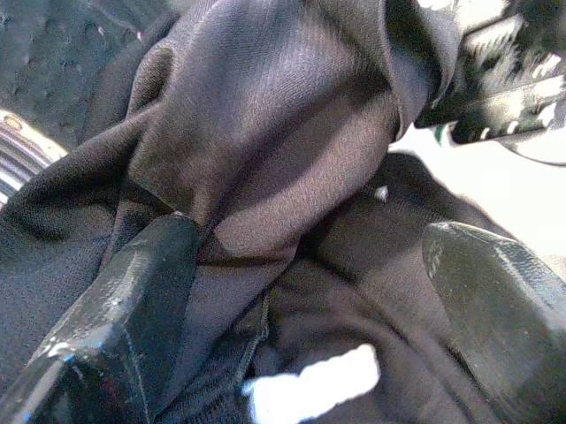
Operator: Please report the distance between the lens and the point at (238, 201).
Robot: 4.3 inches
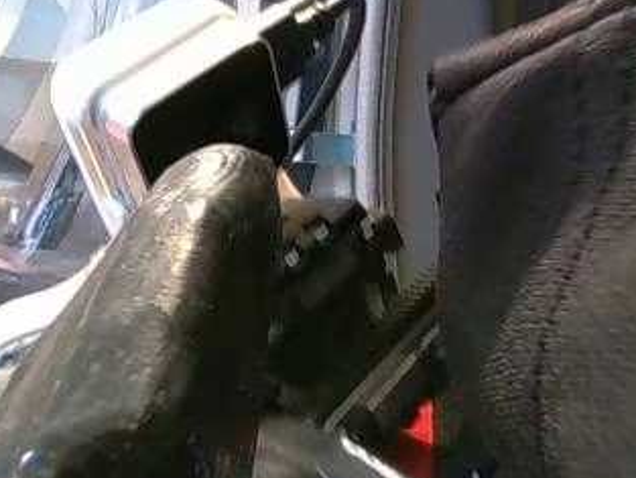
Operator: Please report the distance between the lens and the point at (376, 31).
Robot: 13.2 inches
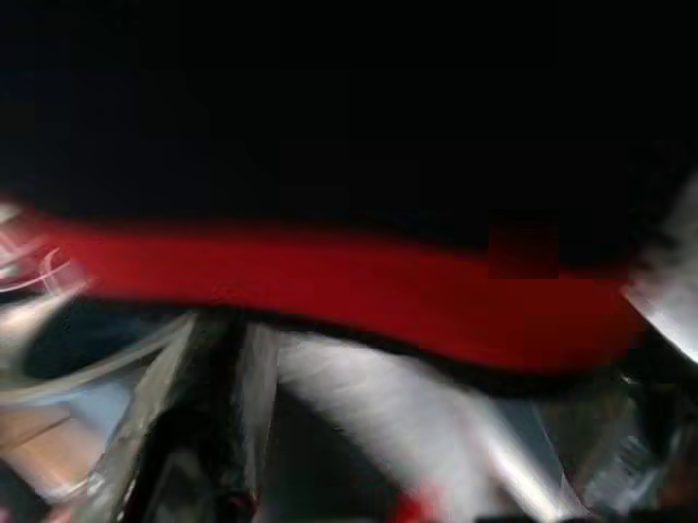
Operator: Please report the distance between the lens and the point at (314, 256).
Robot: 2.6 inches
